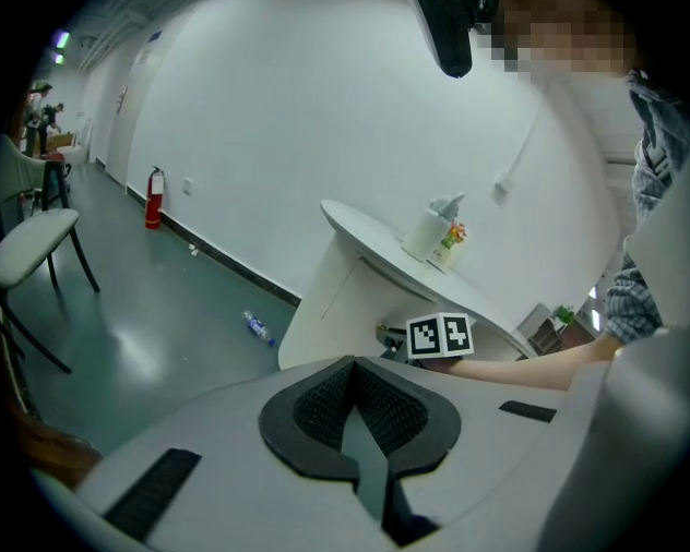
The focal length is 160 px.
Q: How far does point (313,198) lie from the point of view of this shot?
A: around 0.789 m
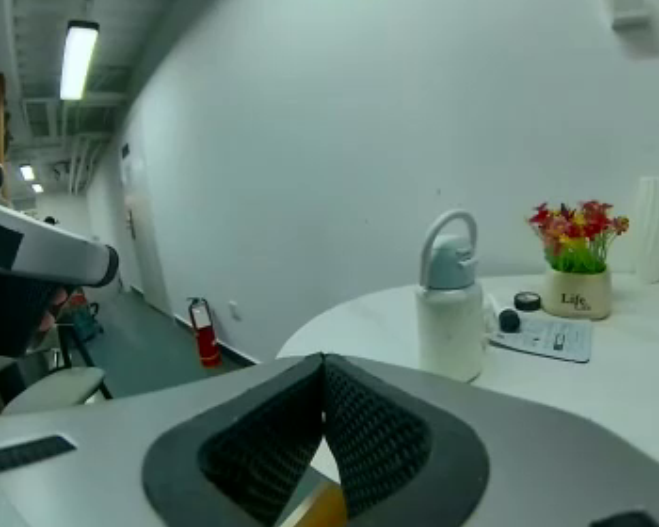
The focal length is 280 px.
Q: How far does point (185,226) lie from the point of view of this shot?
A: around 1.820 m
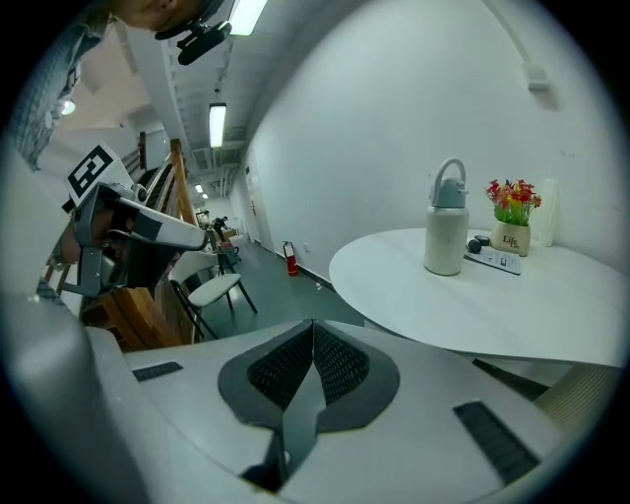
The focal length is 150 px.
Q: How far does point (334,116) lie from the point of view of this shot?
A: around 0.768 m
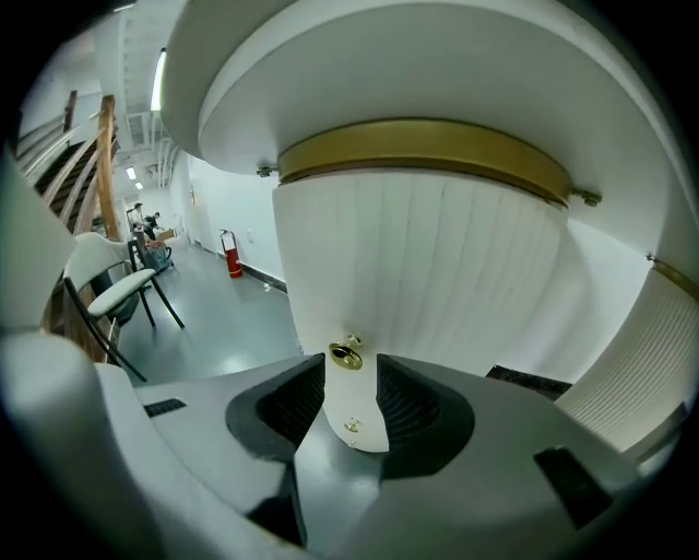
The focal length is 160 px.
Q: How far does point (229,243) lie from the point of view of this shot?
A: around 1.314 m
